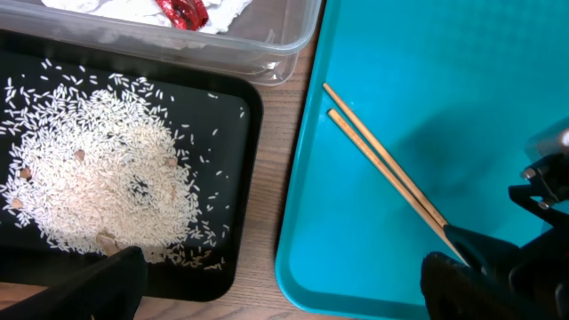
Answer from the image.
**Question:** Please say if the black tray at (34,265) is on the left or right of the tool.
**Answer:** Left.

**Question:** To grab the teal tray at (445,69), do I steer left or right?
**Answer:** Right.

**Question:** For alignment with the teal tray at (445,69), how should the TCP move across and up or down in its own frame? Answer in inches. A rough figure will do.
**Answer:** 6 in right, 1 in up.

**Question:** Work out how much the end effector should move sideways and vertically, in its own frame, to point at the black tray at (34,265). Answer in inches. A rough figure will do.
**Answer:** 9 in left, 5 in down.

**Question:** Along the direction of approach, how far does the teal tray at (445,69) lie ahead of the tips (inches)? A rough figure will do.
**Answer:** 9 in.

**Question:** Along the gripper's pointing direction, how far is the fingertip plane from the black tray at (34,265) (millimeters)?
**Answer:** 112 mm.

